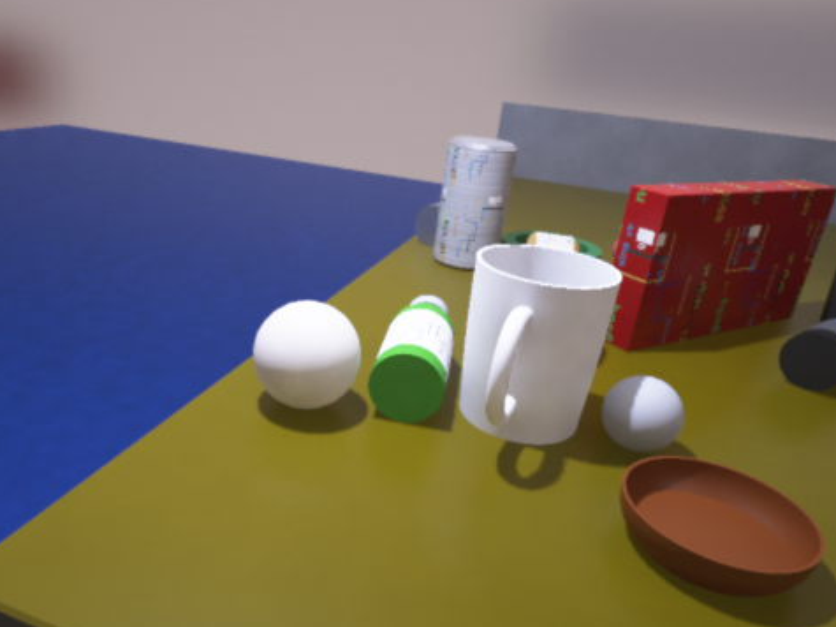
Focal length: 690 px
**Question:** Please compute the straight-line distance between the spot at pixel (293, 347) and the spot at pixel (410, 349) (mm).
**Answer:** 67

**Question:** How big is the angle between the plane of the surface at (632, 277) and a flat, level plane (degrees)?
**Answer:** 90

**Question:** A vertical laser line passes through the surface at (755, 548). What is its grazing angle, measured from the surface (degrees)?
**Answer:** 90

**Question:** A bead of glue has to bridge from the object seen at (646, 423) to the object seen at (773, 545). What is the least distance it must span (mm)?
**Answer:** 22

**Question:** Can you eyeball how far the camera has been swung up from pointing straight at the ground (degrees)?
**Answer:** 69

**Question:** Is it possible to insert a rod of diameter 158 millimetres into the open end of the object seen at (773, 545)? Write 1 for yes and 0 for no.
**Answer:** 0

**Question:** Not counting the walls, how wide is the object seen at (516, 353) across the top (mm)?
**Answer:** 75

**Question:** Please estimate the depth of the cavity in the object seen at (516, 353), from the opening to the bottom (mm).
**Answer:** 92

